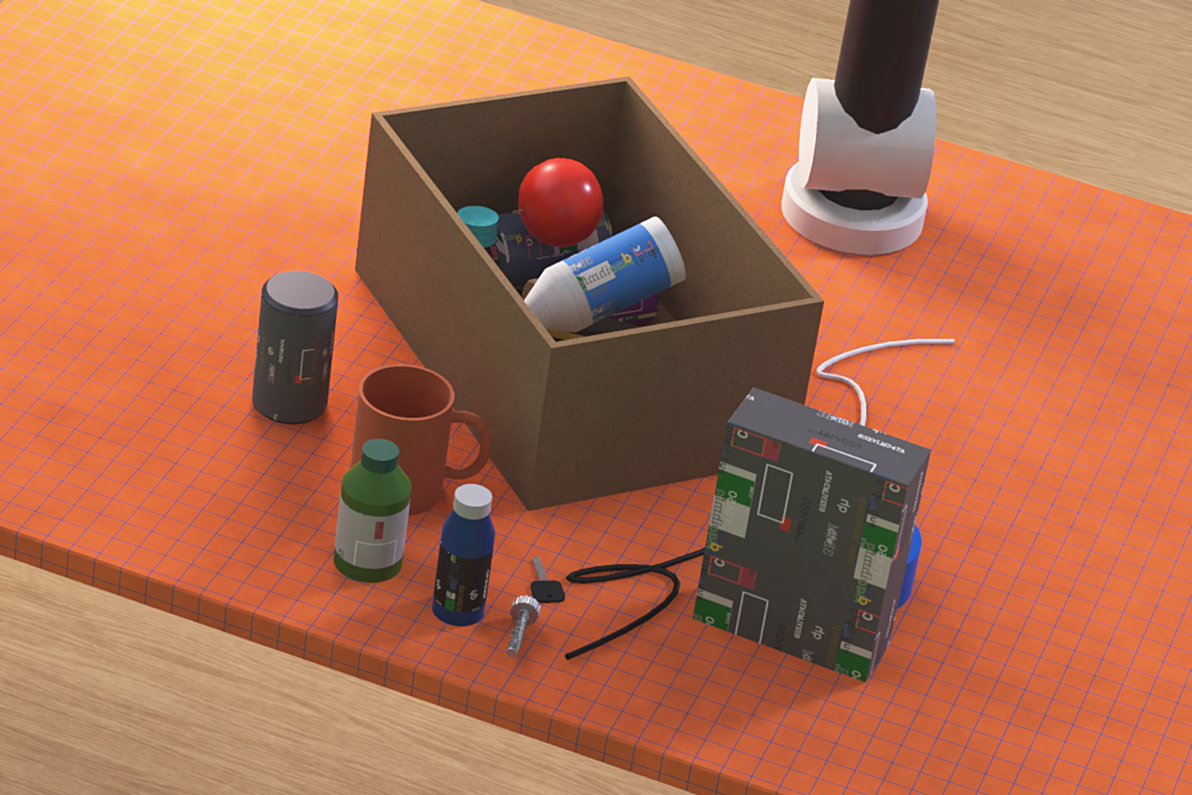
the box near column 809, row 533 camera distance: 10 feet
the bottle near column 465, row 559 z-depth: 10 feet
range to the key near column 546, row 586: 11 feet
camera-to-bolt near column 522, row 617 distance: 10 feet
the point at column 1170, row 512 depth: 11 feet
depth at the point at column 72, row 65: 13 feet
